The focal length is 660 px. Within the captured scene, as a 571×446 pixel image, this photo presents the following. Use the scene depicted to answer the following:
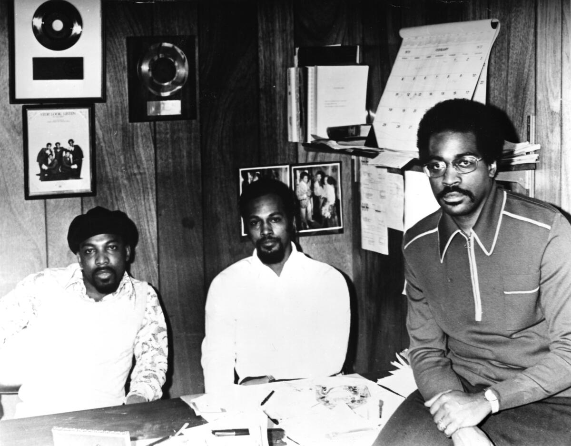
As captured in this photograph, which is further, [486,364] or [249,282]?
[249,282]

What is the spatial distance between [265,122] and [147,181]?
1.78 feet

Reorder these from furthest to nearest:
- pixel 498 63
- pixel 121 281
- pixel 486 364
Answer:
pixel 121 281, pixel 498 63, pixel 486 364

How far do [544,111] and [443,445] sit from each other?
0.97 metres

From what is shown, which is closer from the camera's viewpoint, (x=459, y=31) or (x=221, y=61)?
(x=459, y=31)

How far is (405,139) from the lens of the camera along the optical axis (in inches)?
91.0

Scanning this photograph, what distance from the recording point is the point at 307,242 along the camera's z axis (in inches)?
113

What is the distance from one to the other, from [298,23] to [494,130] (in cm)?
124

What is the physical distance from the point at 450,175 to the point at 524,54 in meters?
0.53

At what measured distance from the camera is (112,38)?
8.08 ft

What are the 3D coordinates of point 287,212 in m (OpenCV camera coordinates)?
(0.01, -0.04, 2.67)

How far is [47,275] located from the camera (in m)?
2.37

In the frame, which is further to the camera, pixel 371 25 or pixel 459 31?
pixel 371 25

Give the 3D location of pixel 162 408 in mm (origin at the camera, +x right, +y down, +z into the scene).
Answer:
(-311, 469, 1682)

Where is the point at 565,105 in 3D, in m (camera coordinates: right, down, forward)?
(0.78, -0.32, 1.84)

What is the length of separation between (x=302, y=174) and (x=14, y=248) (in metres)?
1.17

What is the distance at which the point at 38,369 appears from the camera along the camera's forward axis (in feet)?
7.67

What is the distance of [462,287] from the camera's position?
1744mm

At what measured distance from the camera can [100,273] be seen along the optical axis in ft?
7.81

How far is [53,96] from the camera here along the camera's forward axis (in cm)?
241

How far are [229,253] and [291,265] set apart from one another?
275mm

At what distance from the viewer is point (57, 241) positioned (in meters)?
2.49

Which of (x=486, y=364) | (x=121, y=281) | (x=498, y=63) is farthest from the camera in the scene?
(x=121, y=281)
